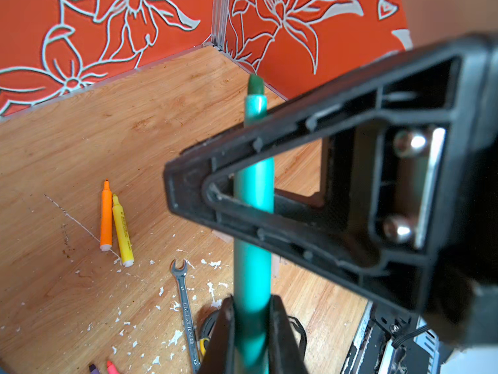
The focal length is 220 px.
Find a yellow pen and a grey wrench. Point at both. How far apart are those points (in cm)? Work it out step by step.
Yellow pen: at (118, 210), depth ≈ 37.1 cm
Grey wrench: at (177, 272), depth ≈ 34.9 cm
Gap across the image ≈ 13.8 cm
Depth gap = 37.1 − 34.9 = 2.2 cm
Distance = √(gap across the image² + depth gap²) = √(13.8² + 2.2²) = 14.0 cm
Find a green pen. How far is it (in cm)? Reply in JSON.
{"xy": [254, 178], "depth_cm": 7.4}
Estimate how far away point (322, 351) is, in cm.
33.6
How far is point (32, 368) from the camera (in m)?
0.266
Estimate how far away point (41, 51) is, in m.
0.439
